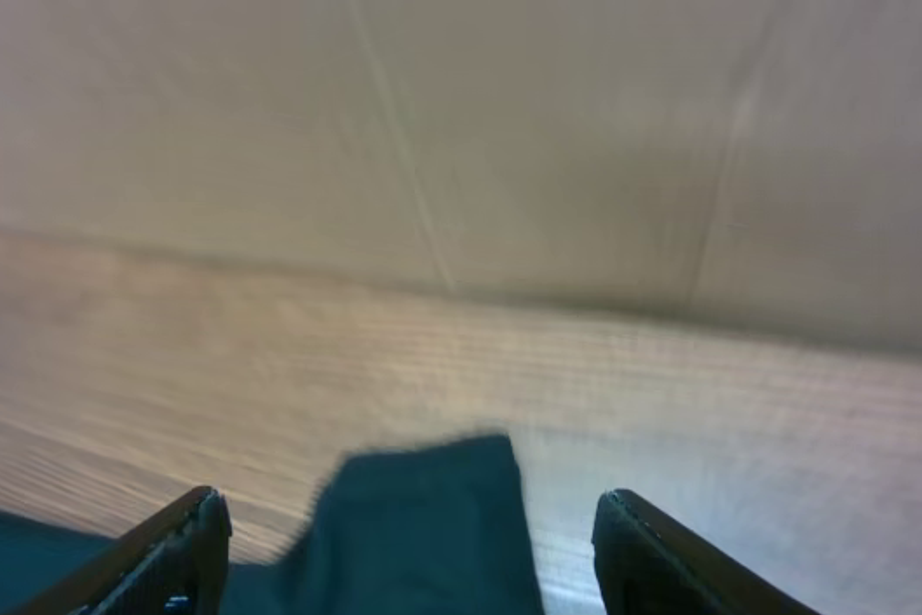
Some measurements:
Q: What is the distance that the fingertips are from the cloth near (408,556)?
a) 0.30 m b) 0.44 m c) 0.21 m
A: c) 0.21 m
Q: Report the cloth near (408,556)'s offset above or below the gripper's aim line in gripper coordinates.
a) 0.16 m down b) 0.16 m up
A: a) 0.16 m down
